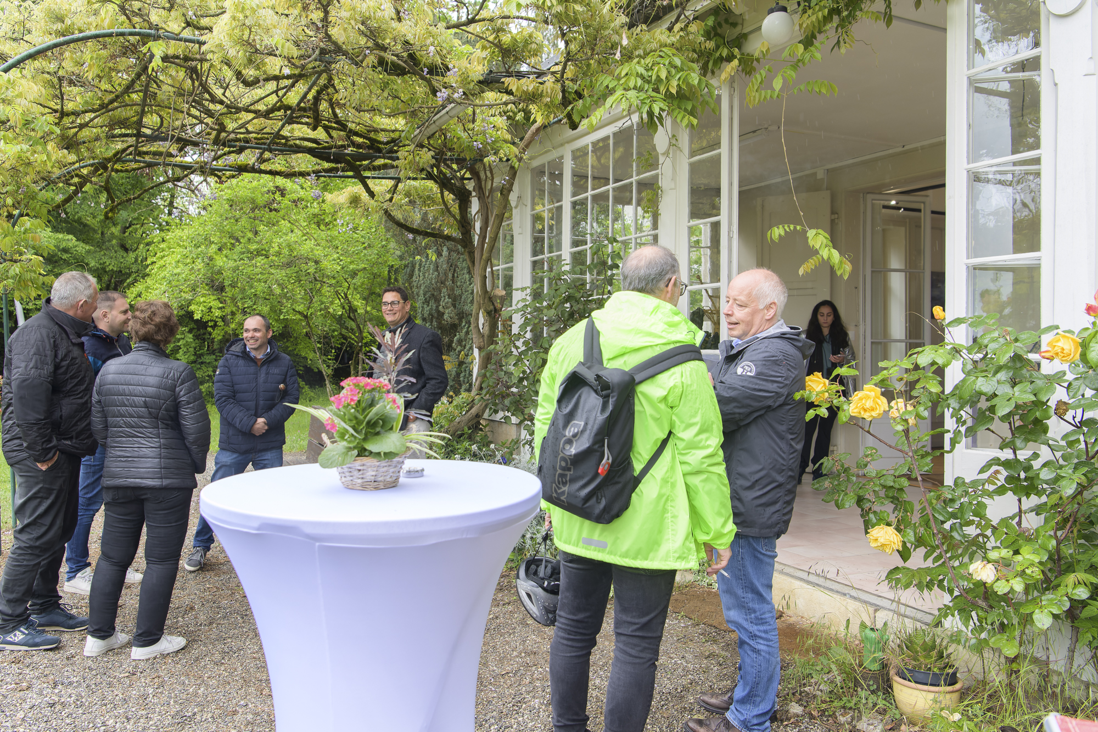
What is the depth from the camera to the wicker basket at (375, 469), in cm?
188.3
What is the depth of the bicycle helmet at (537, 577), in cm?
239.6
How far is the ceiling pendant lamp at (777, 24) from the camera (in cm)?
357.0
